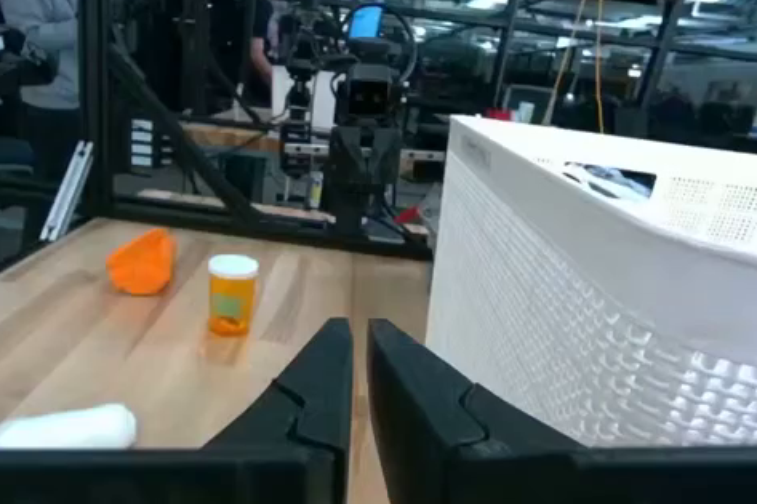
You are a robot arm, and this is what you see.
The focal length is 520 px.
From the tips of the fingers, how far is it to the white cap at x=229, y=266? around 14.7 inches
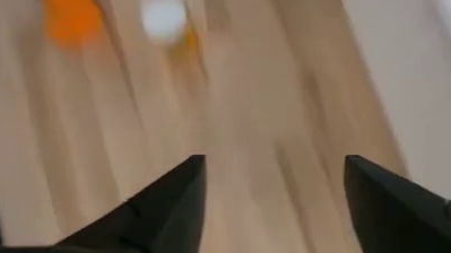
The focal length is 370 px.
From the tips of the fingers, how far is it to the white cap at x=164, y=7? around 11.7 inches
